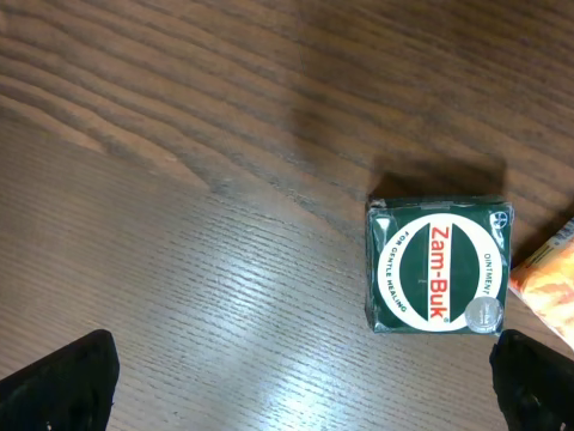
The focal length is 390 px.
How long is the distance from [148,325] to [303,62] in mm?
169

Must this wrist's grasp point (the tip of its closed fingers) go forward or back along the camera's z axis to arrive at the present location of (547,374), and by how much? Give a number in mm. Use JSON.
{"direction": "back", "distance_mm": 25}

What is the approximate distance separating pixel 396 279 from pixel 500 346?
0.09 metres

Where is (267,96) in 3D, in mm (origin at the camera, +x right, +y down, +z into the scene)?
(-10, -59, 194)

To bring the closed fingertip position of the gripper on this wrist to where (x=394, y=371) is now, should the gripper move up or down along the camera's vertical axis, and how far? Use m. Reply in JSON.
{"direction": "down", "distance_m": 0.052}

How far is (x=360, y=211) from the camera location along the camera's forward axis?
0.20 meters

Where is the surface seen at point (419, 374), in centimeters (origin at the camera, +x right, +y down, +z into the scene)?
(7.3, 8.7, 21.0)

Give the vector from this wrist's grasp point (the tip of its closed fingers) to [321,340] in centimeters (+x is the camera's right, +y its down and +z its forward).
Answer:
(1.6, 3.5, 11.9)

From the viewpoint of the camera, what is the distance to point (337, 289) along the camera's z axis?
0.681ft

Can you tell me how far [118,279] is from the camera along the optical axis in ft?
0.74

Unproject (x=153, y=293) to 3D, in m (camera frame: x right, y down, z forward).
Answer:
(-0.076, 0.045, 0.224)

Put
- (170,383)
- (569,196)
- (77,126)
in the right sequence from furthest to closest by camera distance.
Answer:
(170,383)
(77,126)
(569,196)

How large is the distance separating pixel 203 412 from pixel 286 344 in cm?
7.0

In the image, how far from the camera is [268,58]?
0.19m

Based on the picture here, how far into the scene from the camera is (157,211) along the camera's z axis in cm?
21.5

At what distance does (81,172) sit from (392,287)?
0.18m

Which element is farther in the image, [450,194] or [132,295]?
[132,295]

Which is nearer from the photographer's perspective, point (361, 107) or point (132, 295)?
point (361, 107)

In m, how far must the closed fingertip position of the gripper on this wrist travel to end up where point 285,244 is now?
0.11

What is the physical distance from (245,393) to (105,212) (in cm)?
13.1

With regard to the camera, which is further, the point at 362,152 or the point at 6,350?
the point at 6,350

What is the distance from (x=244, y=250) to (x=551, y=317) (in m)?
0.15

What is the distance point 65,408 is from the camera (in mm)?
82

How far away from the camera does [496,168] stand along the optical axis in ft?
0.60

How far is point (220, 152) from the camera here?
0.666ft

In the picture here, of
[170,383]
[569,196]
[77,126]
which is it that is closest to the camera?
[569,196]

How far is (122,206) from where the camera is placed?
0.712 feet
